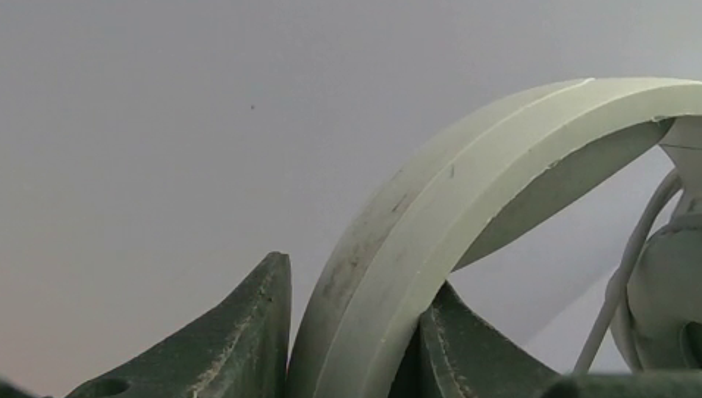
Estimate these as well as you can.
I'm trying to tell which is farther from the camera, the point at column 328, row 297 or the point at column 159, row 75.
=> the point at column 159, row 75
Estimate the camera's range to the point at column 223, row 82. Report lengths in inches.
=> That's 21.8 inches.
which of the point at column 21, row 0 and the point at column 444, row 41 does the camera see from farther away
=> The point at column 444, row 41 is further.
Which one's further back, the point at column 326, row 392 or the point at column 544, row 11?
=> The point at column 544, row 11 sits farther back.
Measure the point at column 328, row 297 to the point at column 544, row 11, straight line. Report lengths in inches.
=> It comes to 23.2 inches.
